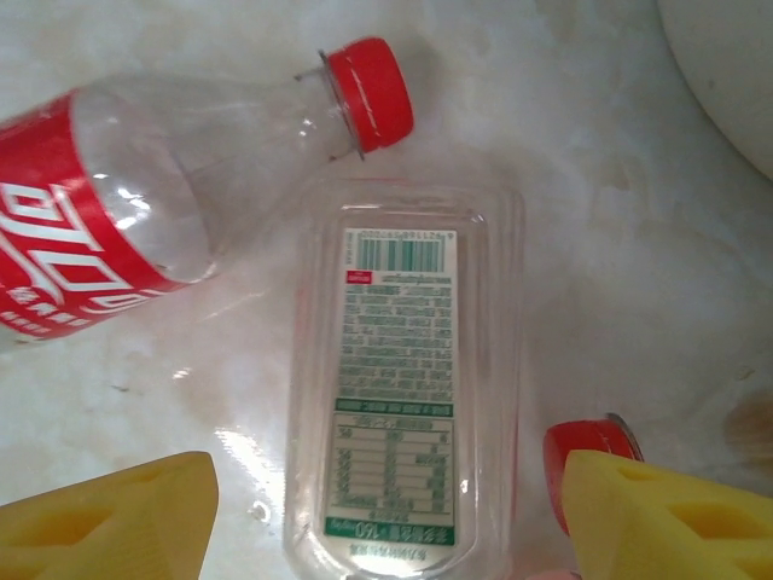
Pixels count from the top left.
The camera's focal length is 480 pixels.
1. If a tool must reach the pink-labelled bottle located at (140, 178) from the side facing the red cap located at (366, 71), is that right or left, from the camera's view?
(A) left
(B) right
(B)
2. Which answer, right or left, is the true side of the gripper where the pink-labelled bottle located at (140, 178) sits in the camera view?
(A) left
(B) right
(A)
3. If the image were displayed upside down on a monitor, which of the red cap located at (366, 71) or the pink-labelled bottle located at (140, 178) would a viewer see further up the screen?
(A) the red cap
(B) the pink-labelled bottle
(B)
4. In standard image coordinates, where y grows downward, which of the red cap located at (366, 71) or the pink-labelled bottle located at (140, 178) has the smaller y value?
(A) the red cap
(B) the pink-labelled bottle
(A)
